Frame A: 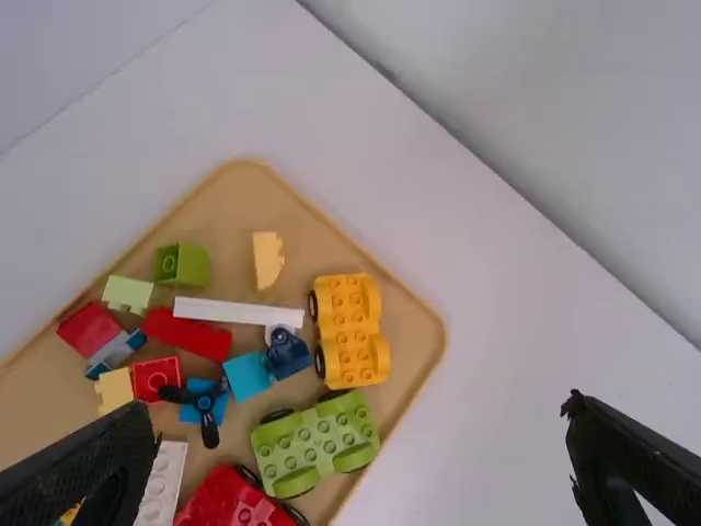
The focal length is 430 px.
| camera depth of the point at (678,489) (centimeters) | 6 |
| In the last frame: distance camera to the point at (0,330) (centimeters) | 32 |
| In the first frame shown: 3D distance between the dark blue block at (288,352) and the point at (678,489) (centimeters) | 29 |
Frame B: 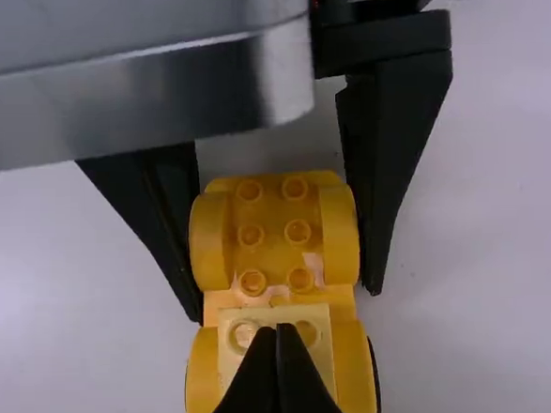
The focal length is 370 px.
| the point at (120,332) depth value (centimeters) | 14 |
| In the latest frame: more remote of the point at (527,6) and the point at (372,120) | point at (527,6) |
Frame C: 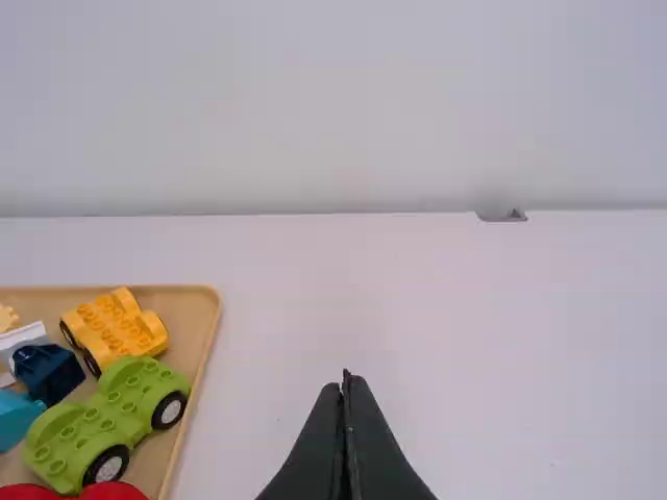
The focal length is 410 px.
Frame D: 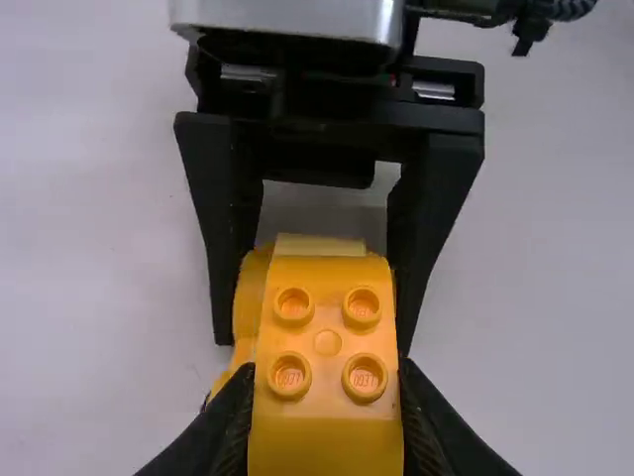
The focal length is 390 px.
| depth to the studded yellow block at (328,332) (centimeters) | 9 |
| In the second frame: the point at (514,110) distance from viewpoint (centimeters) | 16 |
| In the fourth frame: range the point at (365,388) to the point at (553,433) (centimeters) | 10 |
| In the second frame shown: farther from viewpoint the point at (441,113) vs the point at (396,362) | point at (441,113) |
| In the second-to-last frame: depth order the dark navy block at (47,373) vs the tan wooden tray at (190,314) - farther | tan wooden tray |
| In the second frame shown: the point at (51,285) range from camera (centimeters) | 15 |
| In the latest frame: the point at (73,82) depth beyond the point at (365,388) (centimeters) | 17 |
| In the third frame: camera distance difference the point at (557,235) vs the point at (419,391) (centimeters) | 20 |
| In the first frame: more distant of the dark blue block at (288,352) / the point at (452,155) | point at (452,155) |
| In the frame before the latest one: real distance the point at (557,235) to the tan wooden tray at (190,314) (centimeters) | 45 |
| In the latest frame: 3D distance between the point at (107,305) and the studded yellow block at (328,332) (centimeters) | 12 |
